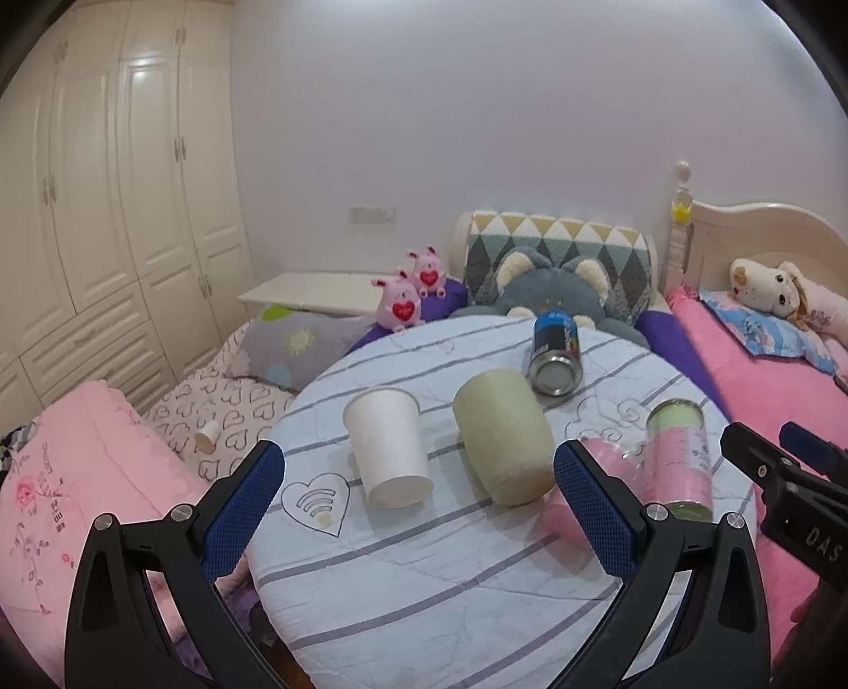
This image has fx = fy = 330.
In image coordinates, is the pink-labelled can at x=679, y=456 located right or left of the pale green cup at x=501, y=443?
right
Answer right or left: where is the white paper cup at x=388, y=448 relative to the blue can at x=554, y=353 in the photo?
left
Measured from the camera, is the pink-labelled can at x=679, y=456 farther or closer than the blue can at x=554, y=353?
closer
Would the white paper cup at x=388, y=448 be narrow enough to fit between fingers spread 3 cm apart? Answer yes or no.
No
